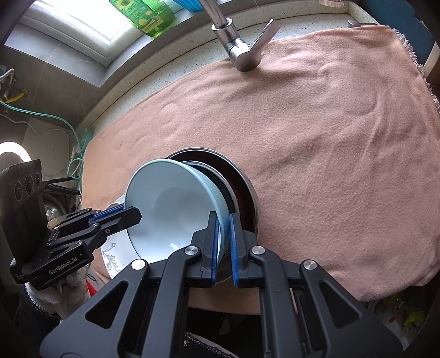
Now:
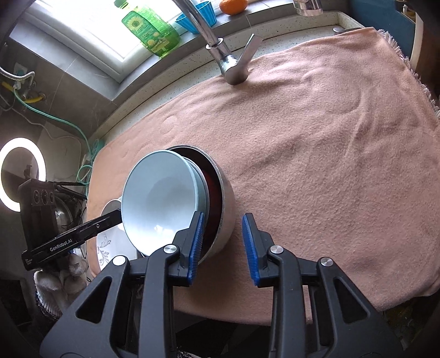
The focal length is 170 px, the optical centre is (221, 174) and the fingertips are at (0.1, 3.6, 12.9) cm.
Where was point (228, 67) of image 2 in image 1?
[240, 52]
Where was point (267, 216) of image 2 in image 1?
[287, 217]
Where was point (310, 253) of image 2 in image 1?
[325, 251]
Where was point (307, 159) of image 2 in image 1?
[326, 160]
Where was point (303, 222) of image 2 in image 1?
[321, 223]
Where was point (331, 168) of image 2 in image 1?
[349, 172]
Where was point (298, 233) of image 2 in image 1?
[316, 233]
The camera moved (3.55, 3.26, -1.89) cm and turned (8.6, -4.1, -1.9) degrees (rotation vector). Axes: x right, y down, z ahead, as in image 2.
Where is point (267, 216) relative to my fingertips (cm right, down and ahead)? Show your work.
Match in image 1: (287, 217)
Lens distortion: too large to triangulate
Depth by eye ≈ 19.3 cm
Right of the camera ≈ 5.5 cm
Down from the camera ≈ 5.0 cm
Offset = (right, down, depth) - fingertips = (5.5, 5.0, 19.3) - (0.1, 3.6, 12.9) = (5.4, 1.4, 6.4) cm
Between the fingers? no
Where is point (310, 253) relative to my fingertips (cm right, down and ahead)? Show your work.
Match in image 1: (325, 251)
Lens distortion: too large to triangulate
Depth by eye ≈ 15.6 cm
Right of the camera ≈ 9.9 cm
Down from the camera ≈ 8.8 cm
Offset = (right, down, depth) - fingertips = (9.9, 8.8, 15.6) - (0.1, 3.6, 12.9) = (9.8, 5.2, 2.7) cm
Between the fingers? no
